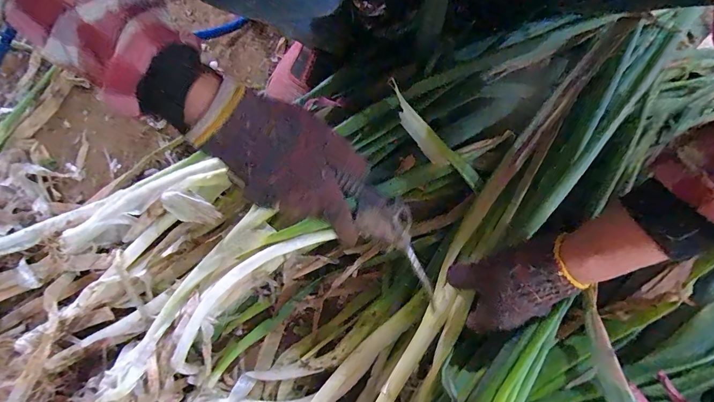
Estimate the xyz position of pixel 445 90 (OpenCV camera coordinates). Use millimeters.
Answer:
(96, -121, 387)

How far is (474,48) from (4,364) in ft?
2.514

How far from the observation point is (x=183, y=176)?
0.465 m

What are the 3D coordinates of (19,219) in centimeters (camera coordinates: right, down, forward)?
(-52.6, 2.9, 55.1)

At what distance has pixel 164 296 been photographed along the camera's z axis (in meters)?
0.506

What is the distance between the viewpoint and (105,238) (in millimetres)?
525

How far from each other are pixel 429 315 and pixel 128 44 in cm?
37.5

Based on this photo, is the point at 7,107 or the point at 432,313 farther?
the point at 7,107

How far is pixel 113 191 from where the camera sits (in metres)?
0.533

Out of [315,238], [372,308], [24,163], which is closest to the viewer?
[315,238]

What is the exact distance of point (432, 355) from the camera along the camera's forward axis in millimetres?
409

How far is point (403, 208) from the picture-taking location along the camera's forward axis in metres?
0.340

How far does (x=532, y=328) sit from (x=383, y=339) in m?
0.182

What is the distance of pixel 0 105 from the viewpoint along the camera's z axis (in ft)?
1.944

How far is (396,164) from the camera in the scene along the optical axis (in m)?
0.406

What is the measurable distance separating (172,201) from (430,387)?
1.279 ft

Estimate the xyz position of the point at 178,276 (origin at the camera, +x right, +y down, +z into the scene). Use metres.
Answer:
(-0.259, 0.109, 0.514)

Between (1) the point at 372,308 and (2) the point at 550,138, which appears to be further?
(1) the point at 372,308

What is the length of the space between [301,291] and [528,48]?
0.411m

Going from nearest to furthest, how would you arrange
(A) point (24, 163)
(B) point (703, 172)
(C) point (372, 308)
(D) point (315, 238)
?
(B) point (703, 172) < (D) point (315, 238) < (C) point (372, 308) < (A) point (24, 163)

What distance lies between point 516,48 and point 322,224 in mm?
282

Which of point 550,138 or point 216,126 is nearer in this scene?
point 216,126

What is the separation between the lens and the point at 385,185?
0.409 m
